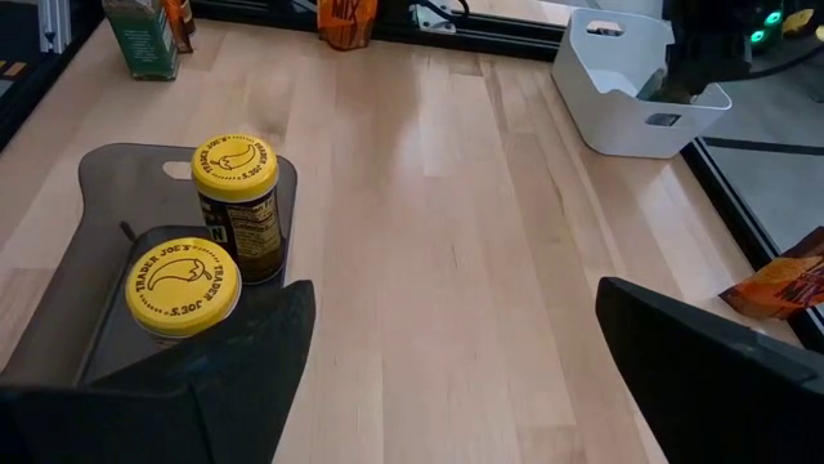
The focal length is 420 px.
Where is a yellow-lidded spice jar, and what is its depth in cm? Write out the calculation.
Position in the image: (236, 159)
Endpoints: (203, 211), (276, 206)
Span in the image = sqrt((276 - 203)^2 + (211 - 206)^2) = 73 px
Actual span: about 4.3 cm
Distance = focal length * actual span / span in the image = 420 * 4.3 / 73 = 24.7 cm
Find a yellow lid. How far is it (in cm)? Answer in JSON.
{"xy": [184, 276], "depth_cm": 19.5}
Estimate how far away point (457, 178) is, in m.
0.43
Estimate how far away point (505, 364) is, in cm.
32.0
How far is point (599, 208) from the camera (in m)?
0.44
